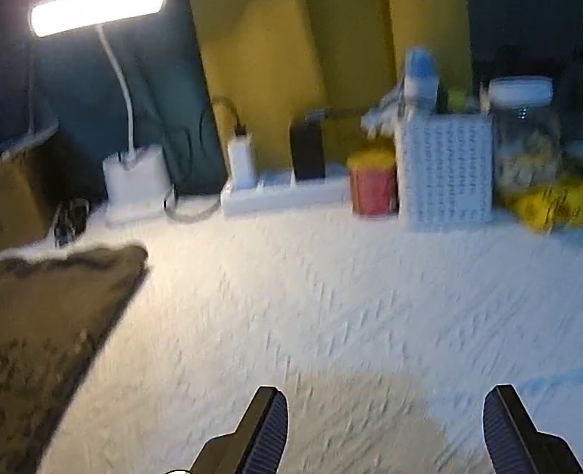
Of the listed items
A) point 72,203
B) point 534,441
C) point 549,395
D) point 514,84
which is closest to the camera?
point 534,441

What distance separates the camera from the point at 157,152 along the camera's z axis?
2.034ft

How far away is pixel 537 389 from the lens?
23.1cm

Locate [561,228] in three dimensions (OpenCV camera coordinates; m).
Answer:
(0.264, -0.013, 0.392)

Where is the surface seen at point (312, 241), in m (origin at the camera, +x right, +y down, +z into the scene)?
(0.021, 0.004, 0.468)

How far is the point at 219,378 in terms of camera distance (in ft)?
0.98

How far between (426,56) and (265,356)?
341 mm

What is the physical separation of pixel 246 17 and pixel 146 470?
479mm

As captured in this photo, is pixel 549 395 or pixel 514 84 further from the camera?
pixel 514 84

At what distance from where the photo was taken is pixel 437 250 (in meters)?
0.41

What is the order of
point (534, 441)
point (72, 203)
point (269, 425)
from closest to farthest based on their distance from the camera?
point (534, 441) < point (269, 425) < point (72, 203)

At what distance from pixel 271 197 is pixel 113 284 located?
0.22 m

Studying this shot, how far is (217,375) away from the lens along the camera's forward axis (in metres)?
0.30

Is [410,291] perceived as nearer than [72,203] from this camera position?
Yes

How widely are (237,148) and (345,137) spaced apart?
137 mm

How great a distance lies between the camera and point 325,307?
356 millimetres

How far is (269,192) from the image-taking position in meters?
0.55

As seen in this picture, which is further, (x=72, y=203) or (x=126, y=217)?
(x=72, y=203)

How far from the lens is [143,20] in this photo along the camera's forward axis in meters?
0.52

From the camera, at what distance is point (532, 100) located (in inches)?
15.44

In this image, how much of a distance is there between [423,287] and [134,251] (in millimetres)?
284

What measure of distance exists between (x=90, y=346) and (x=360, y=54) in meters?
0.44

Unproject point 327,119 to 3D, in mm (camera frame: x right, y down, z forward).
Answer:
(40, -143, 538)
